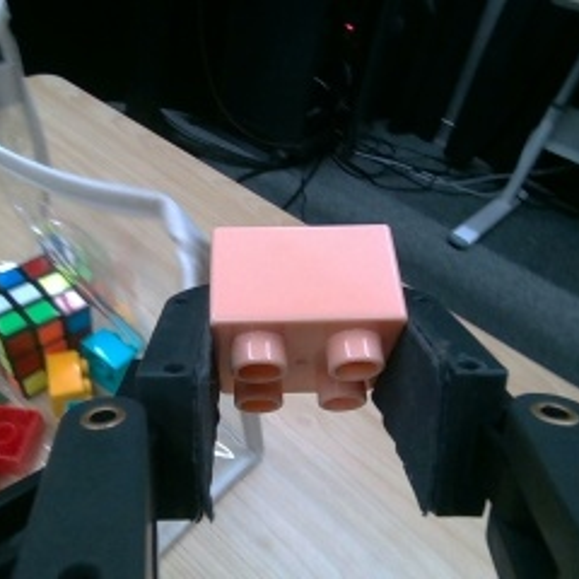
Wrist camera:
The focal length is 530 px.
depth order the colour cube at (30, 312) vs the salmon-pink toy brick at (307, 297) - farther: colour cube
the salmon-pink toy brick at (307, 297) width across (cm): 3
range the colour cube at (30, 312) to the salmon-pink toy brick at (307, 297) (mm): 266
